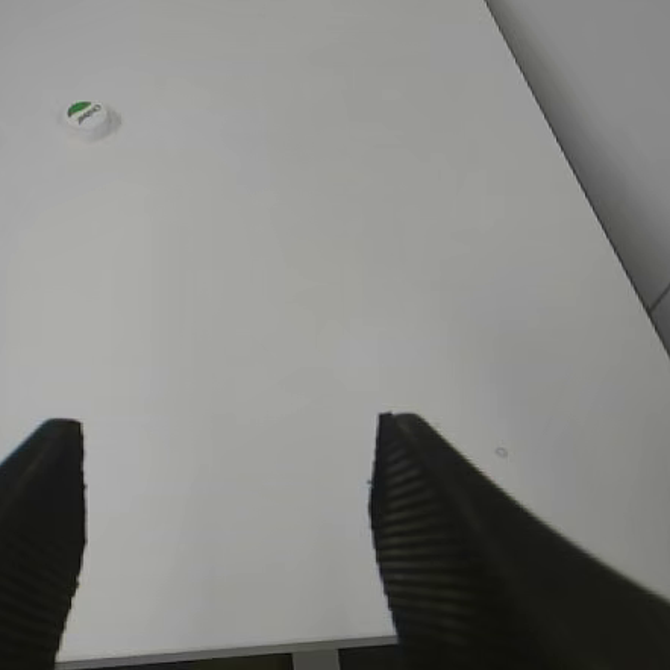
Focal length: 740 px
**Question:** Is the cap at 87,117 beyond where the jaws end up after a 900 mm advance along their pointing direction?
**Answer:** no

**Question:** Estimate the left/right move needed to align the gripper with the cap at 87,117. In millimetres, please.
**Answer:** 92 left

